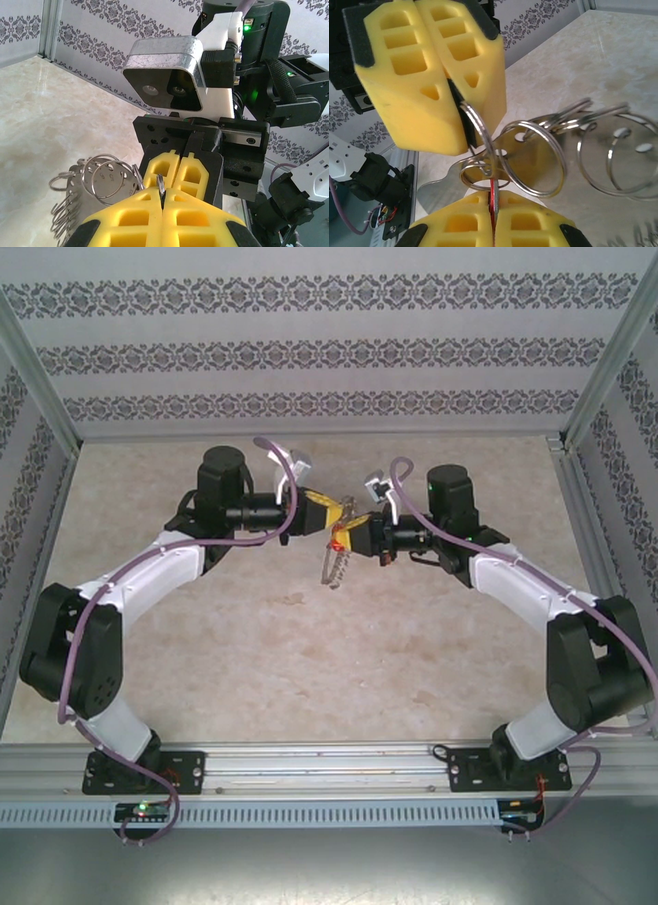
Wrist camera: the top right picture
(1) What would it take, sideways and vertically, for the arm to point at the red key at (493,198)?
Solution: Just 0.001 m to the left and 0.014 m up.
